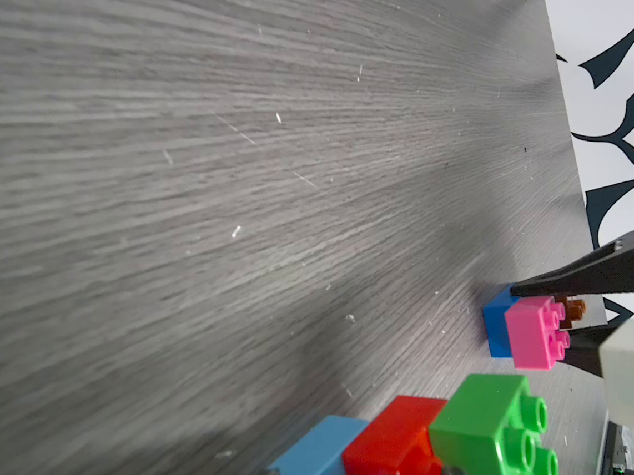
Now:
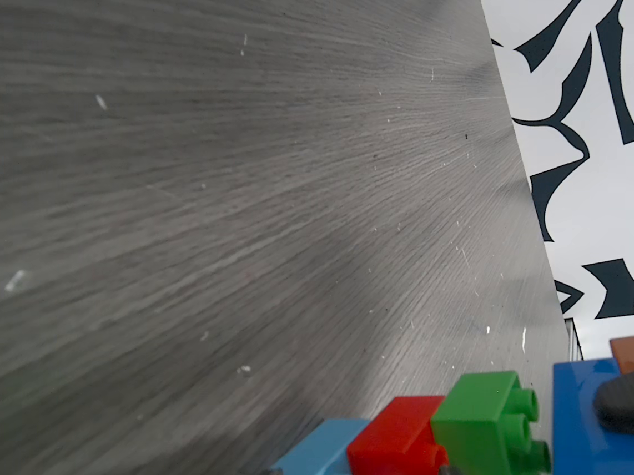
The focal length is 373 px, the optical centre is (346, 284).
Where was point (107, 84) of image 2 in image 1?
[282, 105]
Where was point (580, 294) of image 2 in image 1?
[629, 314]
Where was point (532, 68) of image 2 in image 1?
[596, 84]
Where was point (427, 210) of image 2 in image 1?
[486, 214]
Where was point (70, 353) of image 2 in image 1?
[259, 283]
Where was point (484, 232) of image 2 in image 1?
[535, 241]
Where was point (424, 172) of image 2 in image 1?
[485, 180]
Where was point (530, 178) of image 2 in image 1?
[586, 193]
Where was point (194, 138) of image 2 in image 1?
[327, 144]
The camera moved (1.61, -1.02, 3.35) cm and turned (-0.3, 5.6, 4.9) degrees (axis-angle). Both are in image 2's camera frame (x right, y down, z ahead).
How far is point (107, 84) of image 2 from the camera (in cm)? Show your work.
Same point in image 1: (282, 105)
Lens distortion: small, but non-square pixels can throw off triangulation
Estimated depth ≈ 8.1 cm
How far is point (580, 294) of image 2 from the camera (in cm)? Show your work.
Same point in image 1: (629, 314)
Lens distortion: small
Without the rotation = (629, 314) rotated by (0.3, -5.6, -4.9) degrees = (577, 289)
Disparity in y = 289 - 294 = -5 px, too small to triangulate
Estimated depth ≈ 61.7 cm
